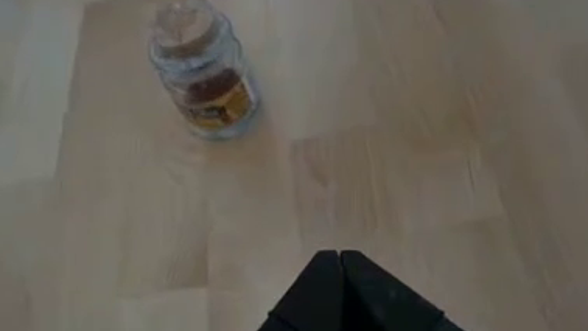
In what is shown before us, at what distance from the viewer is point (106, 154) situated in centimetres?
26.9

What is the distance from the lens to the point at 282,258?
0.217 m

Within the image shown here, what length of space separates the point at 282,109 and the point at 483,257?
121mm

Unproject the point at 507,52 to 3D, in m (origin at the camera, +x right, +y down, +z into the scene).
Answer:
(0.106, -0.056, 0.252)

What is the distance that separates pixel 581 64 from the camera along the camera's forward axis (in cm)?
24.0

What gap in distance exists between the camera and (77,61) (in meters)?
0.316

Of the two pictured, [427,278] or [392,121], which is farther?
[392,121]

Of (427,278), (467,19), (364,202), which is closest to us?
(427,278)

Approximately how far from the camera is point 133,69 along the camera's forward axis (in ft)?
0.990

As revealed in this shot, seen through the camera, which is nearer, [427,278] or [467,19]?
[427,278]

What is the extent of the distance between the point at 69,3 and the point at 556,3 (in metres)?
0.305

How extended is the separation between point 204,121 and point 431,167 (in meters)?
0.109

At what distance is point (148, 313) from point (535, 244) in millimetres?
163

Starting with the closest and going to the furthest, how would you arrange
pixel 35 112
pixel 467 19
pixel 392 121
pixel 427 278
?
pixel 427 278 < pixel 392 121 < pixel 467 19 < pixel 35 112

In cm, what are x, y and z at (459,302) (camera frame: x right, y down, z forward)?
(6.4, 5.3, 19.2)

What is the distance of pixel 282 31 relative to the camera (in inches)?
11.51

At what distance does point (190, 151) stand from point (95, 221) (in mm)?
58

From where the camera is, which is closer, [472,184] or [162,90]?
[472,184]

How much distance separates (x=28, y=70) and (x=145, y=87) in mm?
90

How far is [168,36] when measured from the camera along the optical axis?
217 mm

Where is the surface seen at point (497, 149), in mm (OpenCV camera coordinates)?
(90, -7, 224)

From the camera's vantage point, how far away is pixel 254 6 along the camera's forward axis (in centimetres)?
30.9

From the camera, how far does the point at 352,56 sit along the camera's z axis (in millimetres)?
272
